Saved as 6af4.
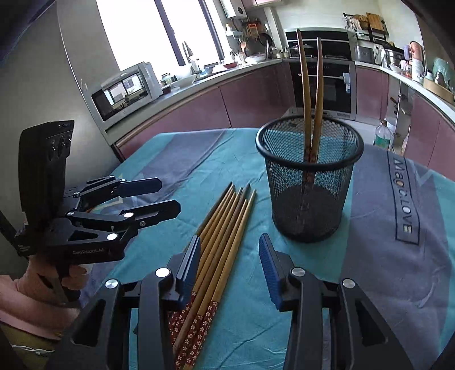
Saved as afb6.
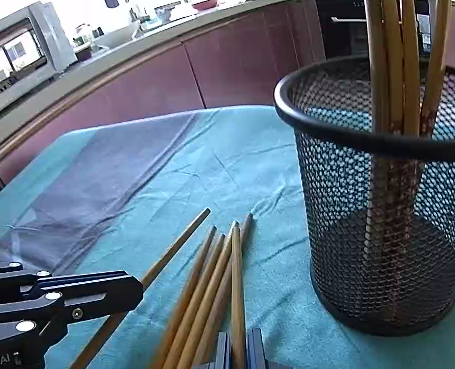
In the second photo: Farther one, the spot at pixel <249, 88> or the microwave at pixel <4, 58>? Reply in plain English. The spot at pixel <249, 88> is more distant.
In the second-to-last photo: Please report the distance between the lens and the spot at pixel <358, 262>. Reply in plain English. 0.122 meters, roughly.
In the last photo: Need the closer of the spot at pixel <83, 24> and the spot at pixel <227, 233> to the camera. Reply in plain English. The spot at pixel <227, 233> is closest.
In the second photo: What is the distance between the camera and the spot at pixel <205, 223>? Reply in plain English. Looks like 0.207 meters.
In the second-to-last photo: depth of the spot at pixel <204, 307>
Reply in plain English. 0.134 meters, roughly.
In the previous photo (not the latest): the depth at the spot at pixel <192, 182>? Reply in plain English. I'd say 0.274 meters.
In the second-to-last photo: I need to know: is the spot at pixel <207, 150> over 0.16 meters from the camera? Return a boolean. true
